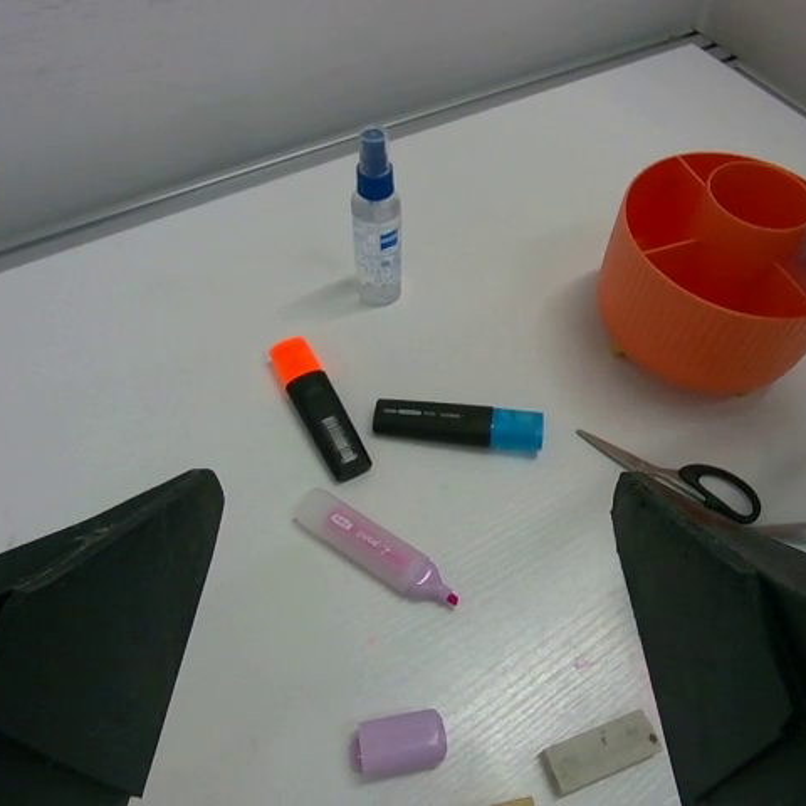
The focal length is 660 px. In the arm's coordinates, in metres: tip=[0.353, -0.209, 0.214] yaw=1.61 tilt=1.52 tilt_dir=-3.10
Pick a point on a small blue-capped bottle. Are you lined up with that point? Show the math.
Small blue-capped bottle: at (376, 205)
Spot straight below the gripper: (410, 700)
Gap right in the picture ≈ -0.029 m
Gap up in the picture ≈ 0.261 m
Picture right, in the arm's axes = (cos(yaw), sin(yaw)) = (cos(1.61), sin(1.61)) = (-0.039, 0.999)
Picture up, in the arm's axes = (-sin(yaw), cos(yaw)) = (-0.999, -0.039)
Move = gap right × picture right + gap up × picture up = -0.029 × (-0.039, 0.999) + 0.261 × (-0.999, -0.039) = (-0.260, -0.039) m
Goal = tip + move = (0.353, -0.209) + (-0.260, -0.039) = (0.093, -0.248) m
Distance to move = √((-0.260)² + (-0.039)²) = 0.263 m
Lined up (within 0.02 m)? 0.263 ≥ 0.02, so no
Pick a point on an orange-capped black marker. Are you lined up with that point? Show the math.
Orange-capped black marker: at (303, 376)
Spot straight below the gripper: (410, 700)
Gap right in the picture ≈ -0.073 m
Gap up in the picture ≈ 0.184 m
Picture right, in the arm's axes = (cos(yaw), sin(yaw)) = (cos(1.61), sin(1.61)) = (-0.039, 0.999)
Picture up, in the arm's axes = (-sin(yaw), cos(yaw)) = (-0.999, -0.039)
Move = gap right × picture right + gap up × picture up = -0.073 × (-0.039, 0.999) + 0.184 × (-0.999, -0.039) = (-0.181, -0.080) m
Goal = tip + move = (0.353, -0.209) + (-0.181, -0.080) = (0.172, -0.289) m
Distance to move = √((-0.181)² + (-0.080)²) = 0.198 m
Lined up (within 0.02 m)? 0.198 ≥ 0.02, so no
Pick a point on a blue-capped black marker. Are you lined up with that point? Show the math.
Blue-capped black marker: at (455, 423)
Spot straight below the gripper: (410, 700)
Gap right in the picture ≈ 0.023 m
Gap up in the picture ≈ 0.154 m
Picture right, in the arm's axes = (cos(yaw), sin(yaw)) = (cos(1.61), sin(1.61)) = (-0.039, 0.999)
Picture up, in the arm's axes = (-sin(yaw), cos(yaw)) = (-0.999, -0.039)
Move = gap right × picture right + gap up × picture up = 0.023 × (-0.039, 0.999) + 0.154 × (-0.999, -0.039) = (-0.155, 0.017) m
Goal = tip + move = (0.353, -0.209) + (-0.155, 0.017) = (0.198, -0.192) m
Distance to move = √((-0.155)² + 0.017²) = 0.156 m
Lined up (within 0.02 m)? 0.156 ≥ 0.02, so no
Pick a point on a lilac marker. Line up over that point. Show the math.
Lilac marker: at (355, 536)
Spot straight below the gripper: (410, 700)
Gap right in the picture ≈ -0.032 m
Gap up in the picture ≈ 0.080 m
Picture right, in the arm's axes = (cos(yaw), sin(yaw)) = (cos(1.61), sin(1.61)) = (-0.039, 0.999)
Picture up, in the arm's axes = (-sin(yaw), cos(yaw)) = (-0.999, -0.039)
Move = gap right × picture right + gap up × picture up = -0.032 × (-0.039, 0.999) + 0.080 × (-0.999, -0.039) = (-0.079, -0.035) m
Goal = tip + move = (0.353, -0.209) + (-0.079, -0.035) = (0.274, -0.244) m
Distance to move = √((-0.079)² + (-0.035)²) = 0.086 m
Lined up already (within 0.02 m)? 0.086 ≥ 0.02, so no
